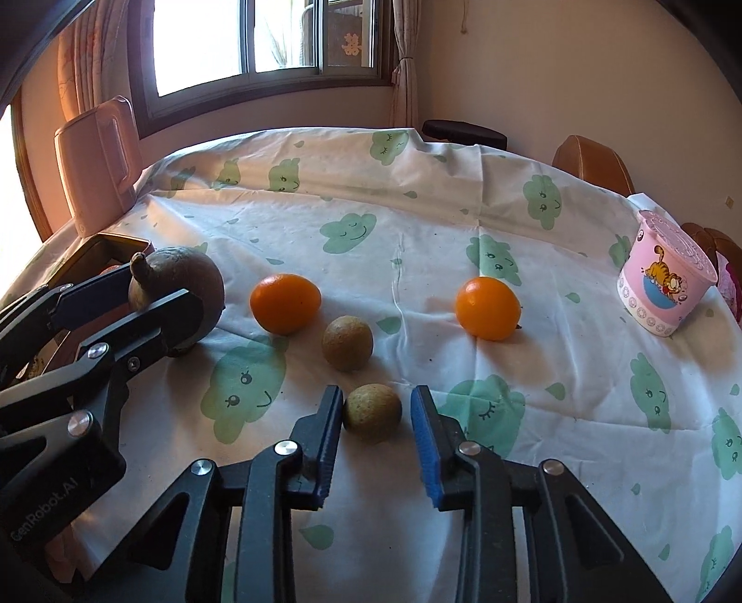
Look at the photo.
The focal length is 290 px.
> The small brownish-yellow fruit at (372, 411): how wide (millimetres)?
My estimate is 24 mm.
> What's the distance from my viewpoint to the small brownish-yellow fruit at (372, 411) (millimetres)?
Its depth is about 108 mm.
